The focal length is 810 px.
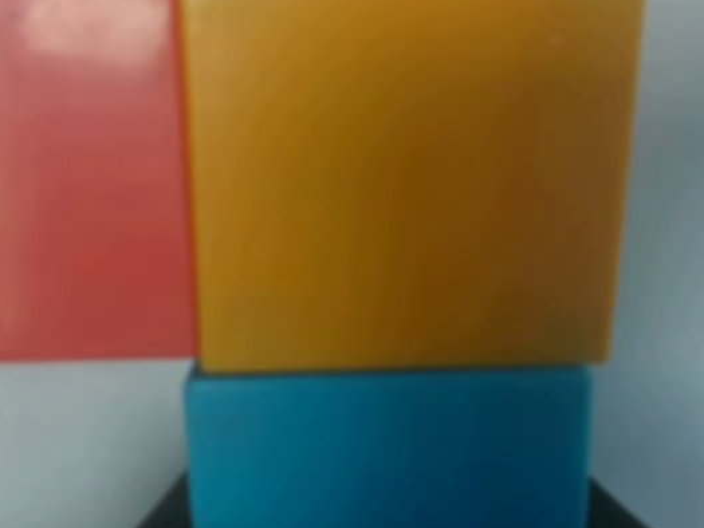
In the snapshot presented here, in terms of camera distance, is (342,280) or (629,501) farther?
(629,501)

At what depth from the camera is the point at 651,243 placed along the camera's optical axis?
12.3 cm

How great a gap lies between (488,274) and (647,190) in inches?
1.69

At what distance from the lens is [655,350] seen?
5.02 inches

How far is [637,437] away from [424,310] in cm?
6.0

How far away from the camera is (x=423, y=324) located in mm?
91

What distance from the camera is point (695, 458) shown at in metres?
0.133

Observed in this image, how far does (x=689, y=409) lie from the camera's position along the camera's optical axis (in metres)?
0.131

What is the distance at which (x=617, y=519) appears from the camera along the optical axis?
108mm

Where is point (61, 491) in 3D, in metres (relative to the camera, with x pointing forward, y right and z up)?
(0.125, -0.045, -0.035)

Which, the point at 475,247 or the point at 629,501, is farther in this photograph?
the point at 629,501

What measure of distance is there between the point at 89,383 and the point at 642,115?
89mm

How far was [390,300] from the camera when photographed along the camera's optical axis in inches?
3.57

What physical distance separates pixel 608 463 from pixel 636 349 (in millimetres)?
20

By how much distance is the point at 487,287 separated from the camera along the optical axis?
90 millimetres

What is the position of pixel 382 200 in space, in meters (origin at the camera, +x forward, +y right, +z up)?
(0.088, 0.003, 0.007)

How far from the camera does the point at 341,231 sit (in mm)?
89

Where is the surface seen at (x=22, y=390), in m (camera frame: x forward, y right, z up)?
(0.120, -0.048, -0.019)

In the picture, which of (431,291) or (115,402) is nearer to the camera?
(431,291)

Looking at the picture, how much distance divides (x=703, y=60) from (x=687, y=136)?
0.41 inches
